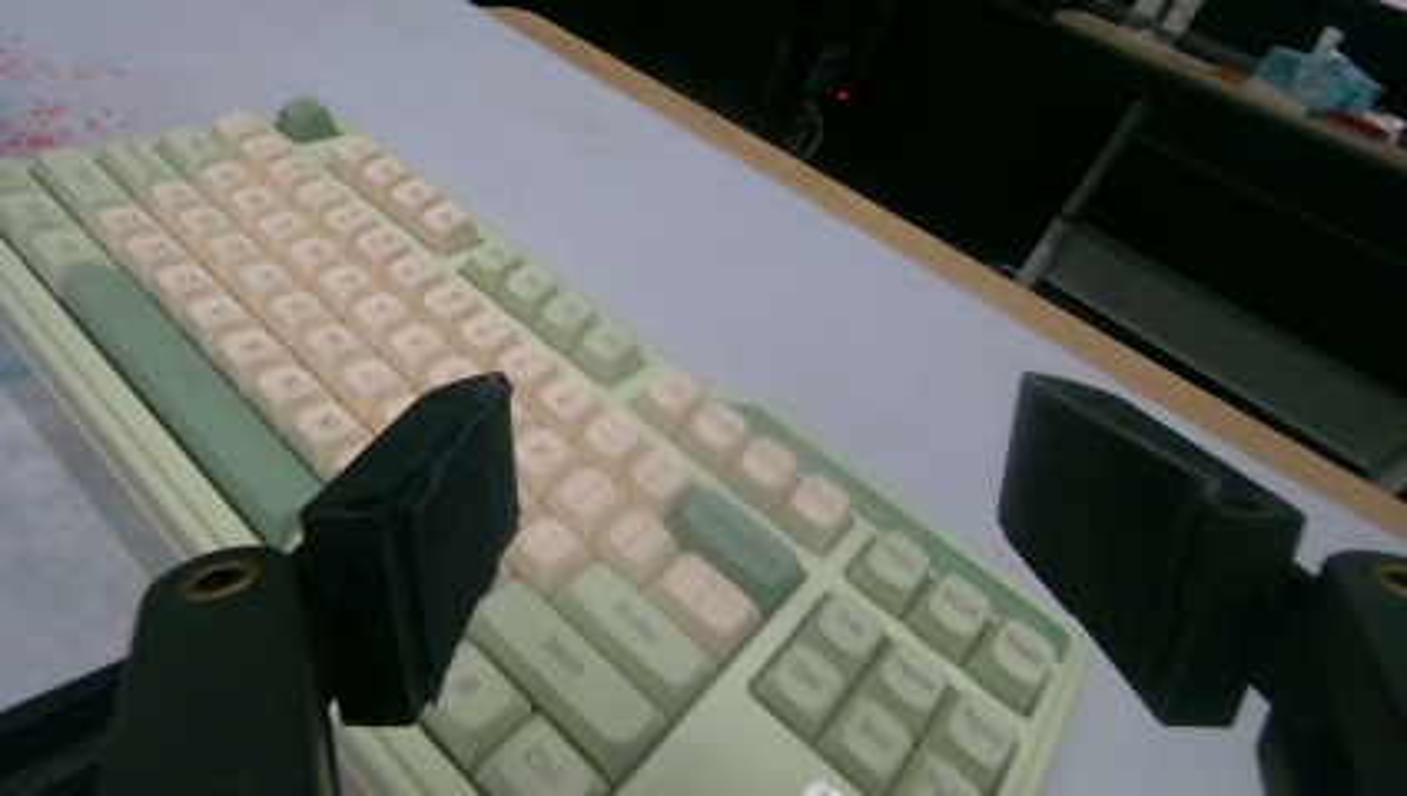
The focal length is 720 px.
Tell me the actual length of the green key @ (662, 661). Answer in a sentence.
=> It comes to about 1.5 inches.
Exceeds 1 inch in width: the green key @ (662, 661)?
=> no
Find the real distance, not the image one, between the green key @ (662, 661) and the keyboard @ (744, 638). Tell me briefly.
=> Somewhere around 1.0 inches.
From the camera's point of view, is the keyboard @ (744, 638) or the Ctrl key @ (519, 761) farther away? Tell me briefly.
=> Probably the keyboard.
